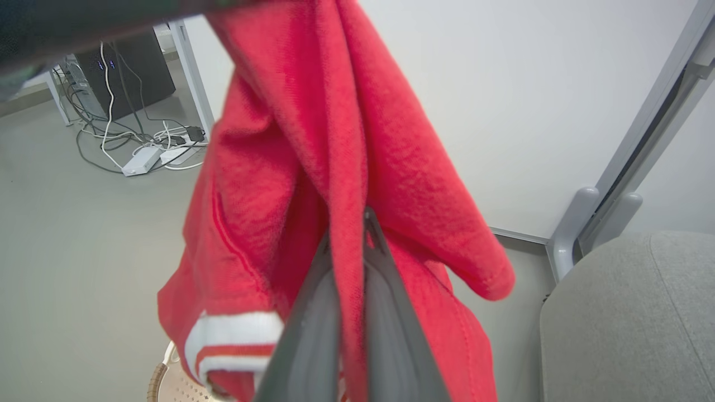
What is the distance between the camera and the spot at pixel <149, 164>? Round it.
About 1.06 m
How far off is the spot at pixel <157, 45> from whoever took this picture? Round it.
About 1.47 m
What is the depth value of the spot at pixel <137, 94>? Round it.
About 1.46 m
Is the spot at pixel <156, 49> in front of the spot at pixel <498, 154>, as seen from the camera? (Y/N)
N
Would you say the spot at pixel <111, 208> sits under 2 m away from the camera? (Y/N)
Y
distance camera the spot at pixel <557, 248>
Round it.
About 0.62 m
Distance from the spot at pixel <111, 208> to the spot at pixel <149, 164>? Round it.
About 0.25 m
